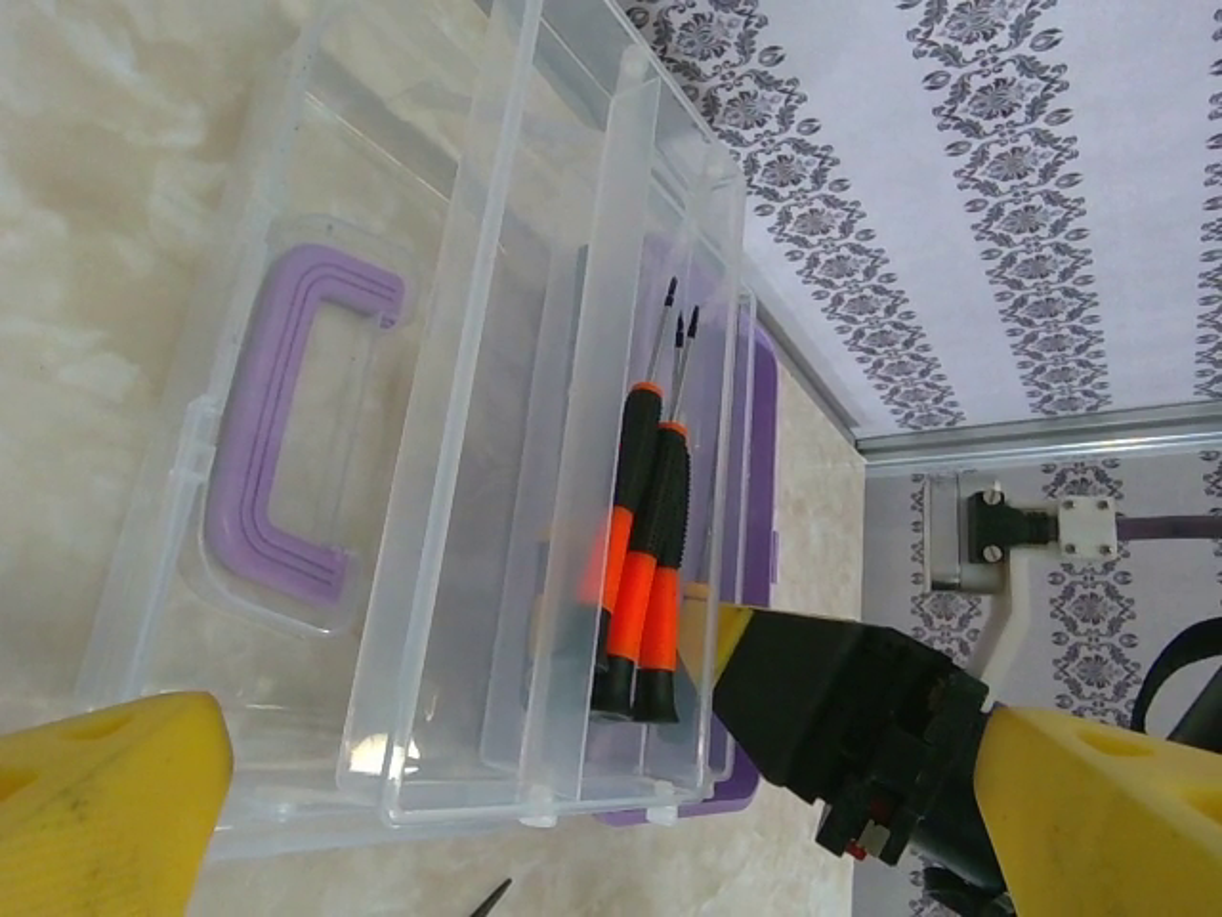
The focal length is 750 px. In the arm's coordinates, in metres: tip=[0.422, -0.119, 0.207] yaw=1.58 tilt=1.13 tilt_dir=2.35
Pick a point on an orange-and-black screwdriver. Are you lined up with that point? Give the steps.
Orange-and-black screwdriver: at (642, 405)
Where the gripper would land, going straight down: (8, 678)
Offset right in the picture ≈ 0.118 m
Offset up in the picture ≈ 0.086 m
Picture right, in the arm's axes = (cos(yaw), sin(yaw)) = (cos(1.58), sin(1.58)) = (-0.009, 1.000)
Picture up, in the arm's axes = (-sin(yaw), cos(yaw)) = (-1.000, -0.009)
Move = offset right × picture right + offset up × picture up = 0.118 × (-0.009, 1.000) + 0.086 × (-1.000, -0.009) = (-0.087, 0.117) m
Target = tip + move = (0.422, -0.119) + (-0.087, 0.117) = (0.335, -0.002) m
Length of the move = √((-0.087)² + 0.117²) = 0.146 m
Lined up (within 0.02 m)? 0.146 ≥ 0.02, so no
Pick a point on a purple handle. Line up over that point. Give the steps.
Purple handle: at (312, 276)
Where the gripper would land, going straight down: (8, 678)
Offset right in the picture ≈ 0.067 m
Offset up in the picture ≈ 0.140 m
Picture right, in the arm's axes = (cos(yaw), sin(yaw)) = (cos(1.58), sin(1.58)) = (-0.009, 1.000)
Picture up, in the arm's axes = (-sin(yaw), cos(yaw)) = (-1.000, -0.009)
Move = offset right × picture right + offset up × picture up = 0.067 × (-0.009, 1.000) + 0.140 × (-1.000, -0.009) = (-0.141, 0.066) m
Target = tip + move = (0.422, -0.119) + (-0.141, 0.066) = (0.281, -0.053) m
Length of the move = √((-0.141)² + 0.066²) = 0.156 m
Lined up to begin with (within 0.02 m)? 0.156 ≥ 0.02, so no
